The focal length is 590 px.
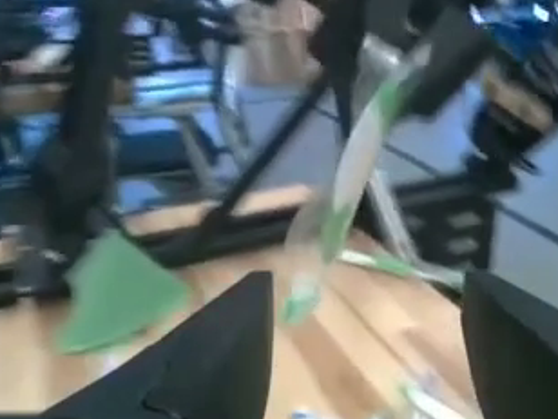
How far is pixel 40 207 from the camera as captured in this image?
0.641 m

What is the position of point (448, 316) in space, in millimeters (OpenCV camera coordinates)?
(173, 109, 589)

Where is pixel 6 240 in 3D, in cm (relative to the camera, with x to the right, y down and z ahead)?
(-35.3, 4.0, 79.1)

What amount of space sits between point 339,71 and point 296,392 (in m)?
0.325

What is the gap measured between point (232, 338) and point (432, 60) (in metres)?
0.196

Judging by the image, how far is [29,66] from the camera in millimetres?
1903

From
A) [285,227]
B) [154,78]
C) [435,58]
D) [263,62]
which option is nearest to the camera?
[435,58]

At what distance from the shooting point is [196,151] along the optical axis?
2490mm

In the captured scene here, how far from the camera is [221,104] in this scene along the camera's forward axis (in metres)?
2.460

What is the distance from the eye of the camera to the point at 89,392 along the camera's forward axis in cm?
6.4

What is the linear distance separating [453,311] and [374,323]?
0.086 metres

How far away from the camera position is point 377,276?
67.2 centimetres

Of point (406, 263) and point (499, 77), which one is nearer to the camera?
point (499, 77)

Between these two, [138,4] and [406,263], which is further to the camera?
[406,263]

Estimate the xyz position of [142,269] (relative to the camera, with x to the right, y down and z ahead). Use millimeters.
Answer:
(-140, 62, 623)

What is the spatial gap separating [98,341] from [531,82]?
47.1 centimetres

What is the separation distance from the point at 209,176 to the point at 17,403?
1892 mm

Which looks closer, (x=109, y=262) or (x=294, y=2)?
(x=294, y=2)

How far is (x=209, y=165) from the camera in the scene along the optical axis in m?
2.455

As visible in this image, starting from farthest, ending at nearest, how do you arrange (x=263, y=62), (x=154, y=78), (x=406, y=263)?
(x=263, y=62) → (x=154, y=78) → (x=406, y=263)

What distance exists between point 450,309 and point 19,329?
0.444m

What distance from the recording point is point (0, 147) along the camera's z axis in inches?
93.07

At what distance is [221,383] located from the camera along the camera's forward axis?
6.8 cm
